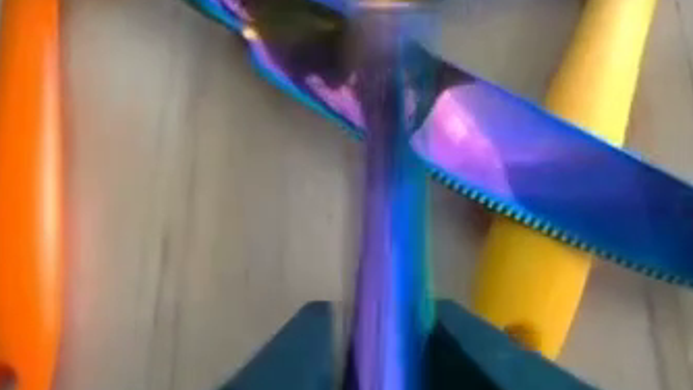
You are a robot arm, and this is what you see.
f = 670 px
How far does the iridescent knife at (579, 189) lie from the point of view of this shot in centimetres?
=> roughly 11.2 cm
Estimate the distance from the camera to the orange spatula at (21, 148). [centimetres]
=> roughly 12.3 cm
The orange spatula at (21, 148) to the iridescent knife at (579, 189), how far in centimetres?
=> roughly 10.0 cm
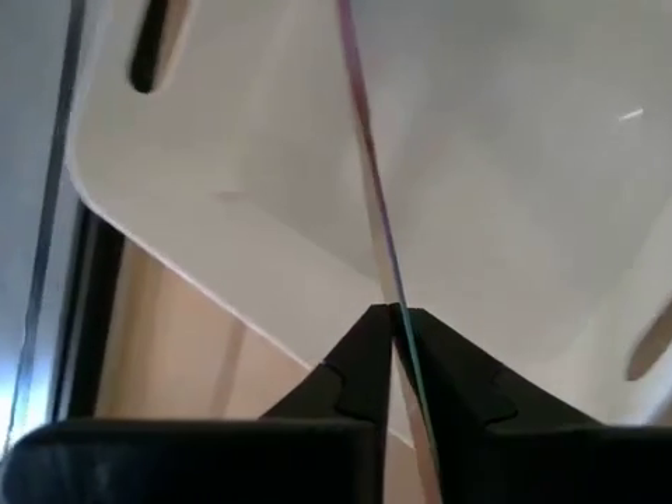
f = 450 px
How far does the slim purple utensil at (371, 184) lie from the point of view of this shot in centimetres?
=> roughly 20.1 cm
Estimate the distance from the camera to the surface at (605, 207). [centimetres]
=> roughly 16.3 cm
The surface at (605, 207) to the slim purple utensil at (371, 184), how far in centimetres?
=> roughly 9.3 cm
